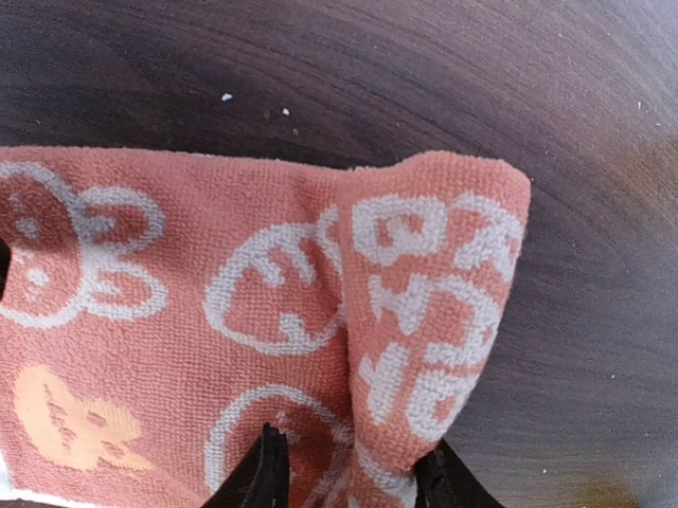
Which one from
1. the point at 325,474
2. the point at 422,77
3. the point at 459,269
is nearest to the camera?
the point at 459,269

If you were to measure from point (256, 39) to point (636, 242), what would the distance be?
0.205 meters

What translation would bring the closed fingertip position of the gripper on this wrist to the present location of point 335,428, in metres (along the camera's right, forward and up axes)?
(-0.004, 0.003, 0.004)

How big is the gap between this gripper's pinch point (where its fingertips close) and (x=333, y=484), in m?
0.017

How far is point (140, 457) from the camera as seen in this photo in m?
0.085

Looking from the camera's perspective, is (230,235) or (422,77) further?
(422,77)

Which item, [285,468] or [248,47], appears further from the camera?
[248,47]

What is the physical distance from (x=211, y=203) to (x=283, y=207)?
0.063 feet

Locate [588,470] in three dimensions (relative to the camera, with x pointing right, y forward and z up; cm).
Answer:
(13.4, 14.0, -12.0)

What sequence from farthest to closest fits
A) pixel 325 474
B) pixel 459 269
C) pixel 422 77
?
pixel 422 77, pixel 325 474, pixel 459 269

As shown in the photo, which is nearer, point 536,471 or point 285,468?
point 285,468

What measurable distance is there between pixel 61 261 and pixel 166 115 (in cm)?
6.0

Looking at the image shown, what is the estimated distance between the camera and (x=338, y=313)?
95mm

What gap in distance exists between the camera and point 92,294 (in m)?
0.082

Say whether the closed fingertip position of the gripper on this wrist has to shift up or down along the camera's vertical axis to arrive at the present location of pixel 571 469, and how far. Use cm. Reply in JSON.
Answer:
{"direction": "down", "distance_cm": 5.9}

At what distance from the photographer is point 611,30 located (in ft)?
0.515

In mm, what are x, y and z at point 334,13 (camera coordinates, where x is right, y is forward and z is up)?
(-4, 120, 94)

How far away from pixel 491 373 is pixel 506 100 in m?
0.113

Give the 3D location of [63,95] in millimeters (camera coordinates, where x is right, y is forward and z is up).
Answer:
(-107, 99, 60)

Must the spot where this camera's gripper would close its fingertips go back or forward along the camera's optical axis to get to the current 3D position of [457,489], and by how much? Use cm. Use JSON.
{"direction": "back", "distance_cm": 3.2}

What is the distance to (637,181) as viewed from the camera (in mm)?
151

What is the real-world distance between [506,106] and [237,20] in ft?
0.375

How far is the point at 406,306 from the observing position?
7.3 centimetres

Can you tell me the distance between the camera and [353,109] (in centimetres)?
12.0

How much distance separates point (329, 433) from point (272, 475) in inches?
0.92

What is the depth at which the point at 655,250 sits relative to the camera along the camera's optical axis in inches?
6.01

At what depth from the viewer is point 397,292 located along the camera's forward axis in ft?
0.244
